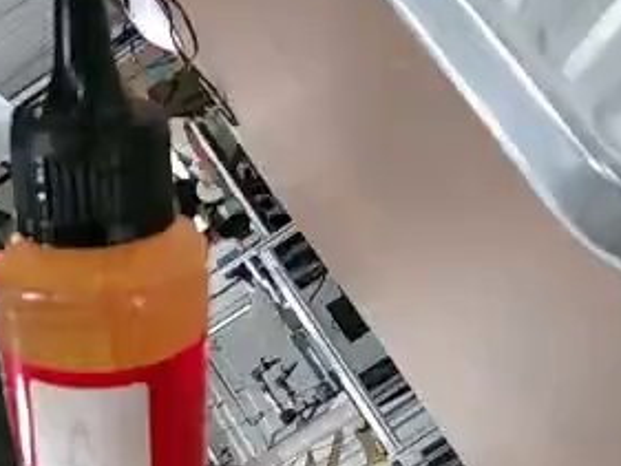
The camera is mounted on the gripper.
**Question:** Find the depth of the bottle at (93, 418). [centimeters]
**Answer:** Approximately 10.8 centimeters

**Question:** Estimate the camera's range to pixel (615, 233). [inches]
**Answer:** Approximately 8.1 inches

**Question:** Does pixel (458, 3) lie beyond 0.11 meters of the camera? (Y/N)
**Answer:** Y

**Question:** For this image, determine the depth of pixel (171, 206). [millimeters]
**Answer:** Approximately 112 millimeters

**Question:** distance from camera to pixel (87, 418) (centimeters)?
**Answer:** Approximately 10.8 centimeters

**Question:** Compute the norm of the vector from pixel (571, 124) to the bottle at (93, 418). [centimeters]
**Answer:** Approximately 14.1 centimeters

